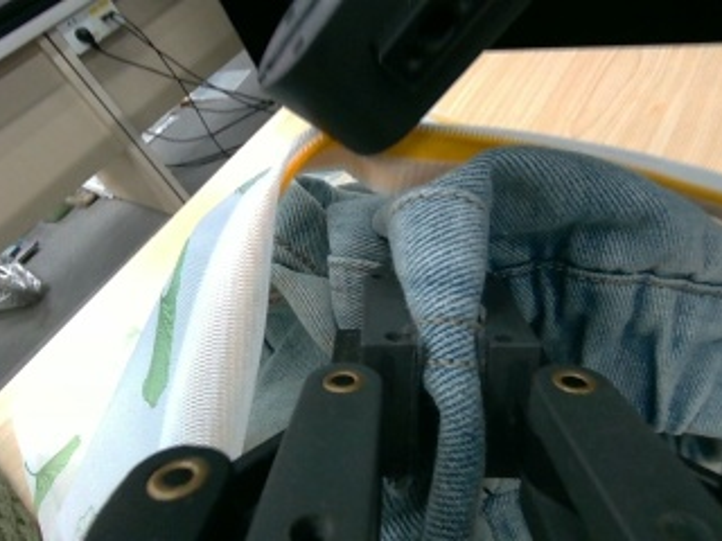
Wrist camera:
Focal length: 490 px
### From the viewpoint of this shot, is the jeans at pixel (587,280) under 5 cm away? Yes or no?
No

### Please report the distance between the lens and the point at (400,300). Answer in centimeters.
8.6

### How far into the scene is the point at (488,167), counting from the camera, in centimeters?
8.6

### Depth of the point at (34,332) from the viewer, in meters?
1.597

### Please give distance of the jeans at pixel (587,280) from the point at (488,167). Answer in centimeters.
3.4

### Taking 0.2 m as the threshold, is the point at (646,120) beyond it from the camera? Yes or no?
Yes

